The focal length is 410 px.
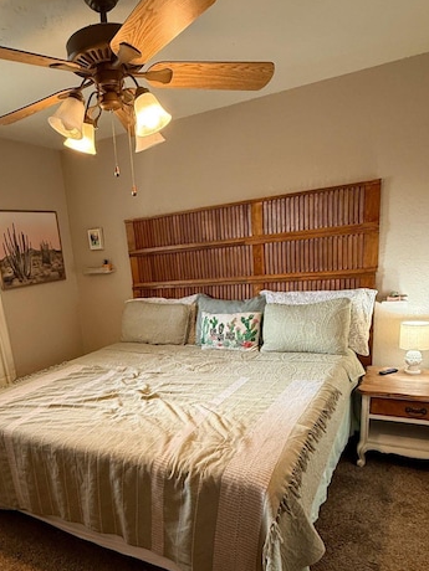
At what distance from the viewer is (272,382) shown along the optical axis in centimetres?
234

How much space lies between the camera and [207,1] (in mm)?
1440

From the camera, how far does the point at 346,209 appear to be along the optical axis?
3199mm

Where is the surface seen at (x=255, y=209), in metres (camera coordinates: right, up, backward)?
(0.27, 0.52, -3.44)

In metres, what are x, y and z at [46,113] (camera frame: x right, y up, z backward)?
(-1.18, 1.14, -2.95)

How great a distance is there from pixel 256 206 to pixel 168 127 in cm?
100

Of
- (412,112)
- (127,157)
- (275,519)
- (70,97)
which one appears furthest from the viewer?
(127,157)

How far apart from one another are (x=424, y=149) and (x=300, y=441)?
7.12 feet

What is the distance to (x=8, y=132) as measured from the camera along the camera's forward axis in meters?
3.31

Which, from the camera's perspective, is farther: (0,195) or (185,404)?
(0,195)

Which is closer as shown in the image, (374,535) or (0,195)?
(374,535)

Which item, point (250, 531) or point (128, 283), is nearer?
point (250, 531)

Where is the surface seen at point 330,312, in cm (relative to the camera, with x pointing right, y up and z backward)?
(72, -22, -290)

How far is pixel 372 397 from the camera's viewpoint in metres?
2.60

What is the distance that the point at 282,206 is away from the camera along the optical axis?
337 cm

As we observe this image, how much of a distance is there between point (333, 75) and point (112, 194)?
1.90 metres

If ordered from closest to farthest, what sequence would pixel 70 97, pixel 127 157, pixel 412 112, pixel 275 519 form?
pixel 275 519 → pixel 70 97 → pixel 412 112 → pixel 127 157

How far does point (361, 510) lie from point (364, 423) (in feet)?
1.91

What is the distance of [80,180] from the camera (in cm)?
404

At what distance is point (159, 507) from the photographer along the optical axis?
58.1 inches

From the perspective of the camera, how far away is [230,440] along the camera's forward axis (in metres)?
1.64

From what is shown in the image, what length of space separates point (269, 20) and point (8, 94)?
4.99 feet

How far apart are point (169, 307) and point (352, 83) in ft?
6.28
